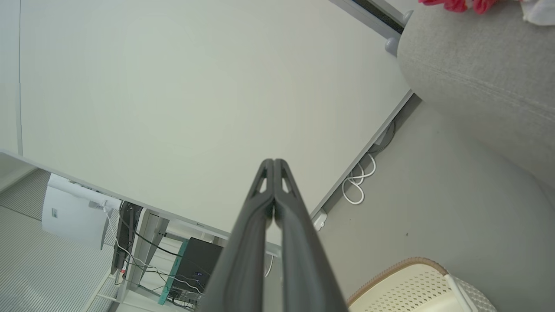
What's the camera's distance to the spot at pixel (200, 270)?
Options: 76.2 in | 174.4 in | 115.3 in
76.2 in
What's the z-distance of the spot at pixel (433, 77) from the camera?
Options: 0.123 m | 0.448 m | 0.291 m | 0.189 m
0.291 m
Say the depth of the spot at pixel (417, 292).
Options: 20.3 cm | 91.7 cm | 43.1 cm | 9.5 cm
43.1 cm
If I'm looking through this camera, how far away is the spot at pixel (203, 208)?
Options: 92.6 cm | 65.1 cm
92.6 cm
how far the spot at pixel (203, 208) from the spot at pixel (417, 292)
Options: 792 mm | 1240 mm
792 mm
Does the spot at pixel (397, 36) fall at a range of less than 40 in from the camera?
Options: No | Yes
Yes
